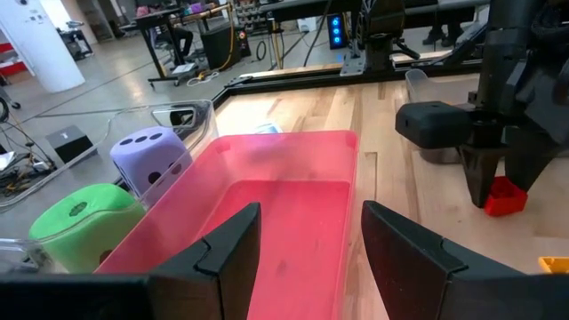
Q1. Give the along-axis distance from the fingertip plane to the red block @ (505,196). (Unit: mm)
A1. 141

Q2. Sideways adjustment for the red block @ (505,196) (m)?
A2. right by 0.191

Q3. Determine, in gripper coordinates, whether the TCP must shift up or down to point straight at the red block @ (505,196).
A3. down

